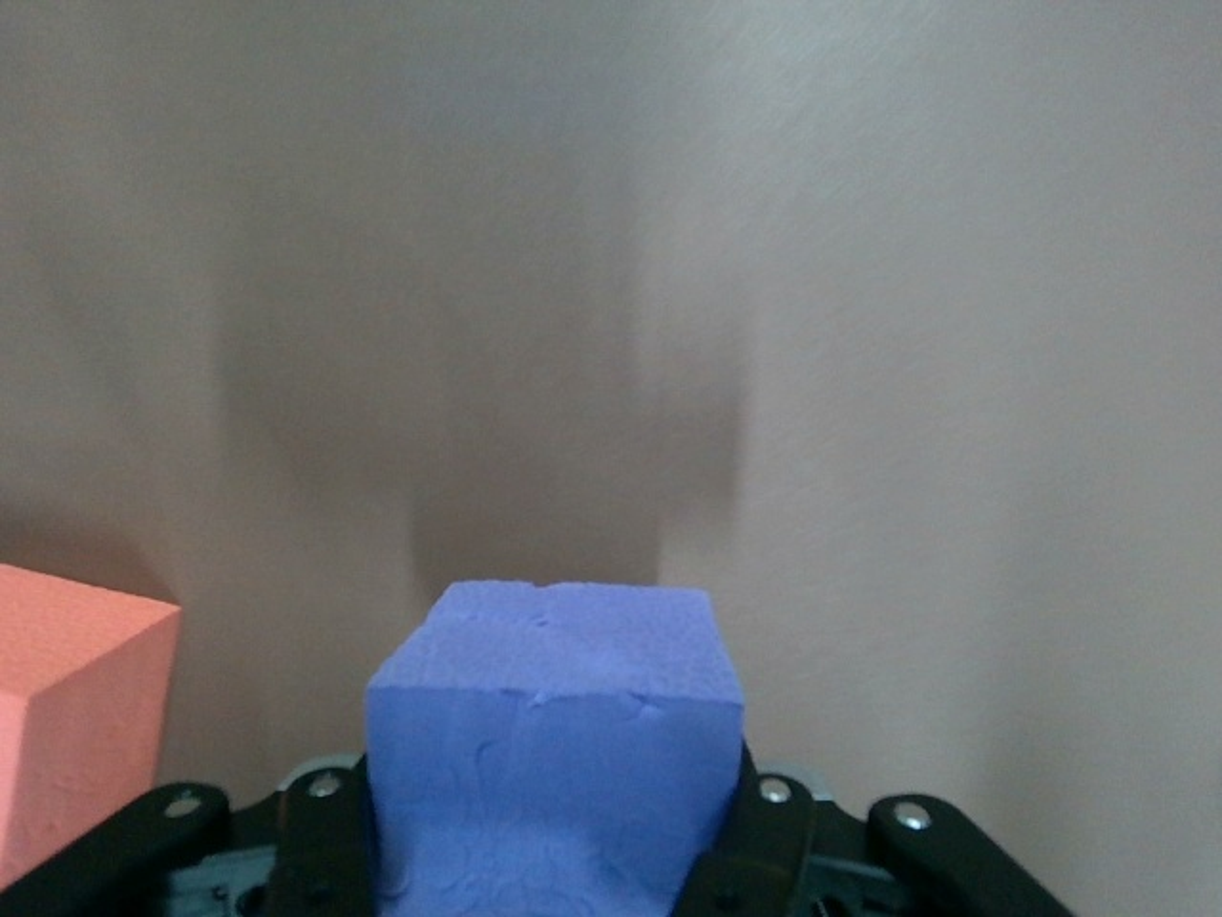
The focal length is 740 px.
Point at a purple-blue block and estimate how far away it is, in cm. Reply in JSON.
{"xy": [554, 725], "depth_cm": 11.0}
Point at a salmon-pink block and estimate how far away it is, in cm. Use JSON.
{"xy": [86, 650], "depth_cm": 18.7}
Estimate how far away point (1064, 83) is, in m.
0.190
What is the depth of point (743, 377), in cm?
20.4
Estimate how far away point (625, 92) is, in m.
0.195
